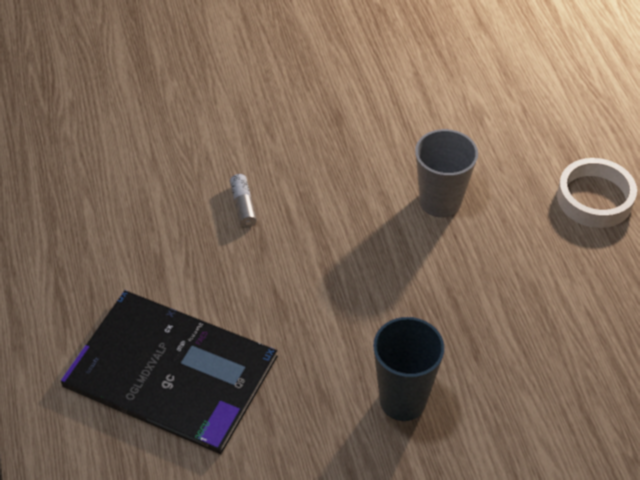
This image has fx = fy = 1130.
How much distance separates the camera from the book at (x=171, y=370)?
Roughly 122 cm
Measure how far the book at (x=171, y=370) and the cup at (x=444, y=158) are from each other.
Roughly 42 cm
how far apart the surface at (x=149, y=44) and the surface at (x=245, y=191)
Roughly 32 cm
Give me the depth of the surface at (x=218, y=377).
Roughly 121 cm
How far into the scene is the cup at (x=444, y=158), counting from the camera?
Roughly 136 cm
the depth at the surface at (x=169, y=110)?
Roughly 148 cm
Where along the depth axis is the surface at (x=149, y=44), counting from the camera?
Roughly 156 cm
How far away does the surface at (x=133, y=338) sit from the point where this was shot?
Roughly 124 cm
